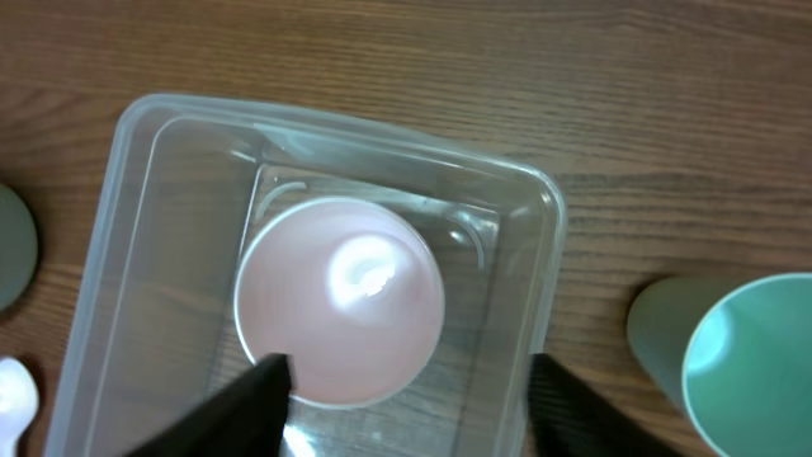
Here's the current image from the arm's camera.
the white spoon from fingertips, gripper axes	25.7 cm to the left, 15.1 cm down and 12.9 cm forward.
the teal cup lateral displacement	17.3 cm to the right.
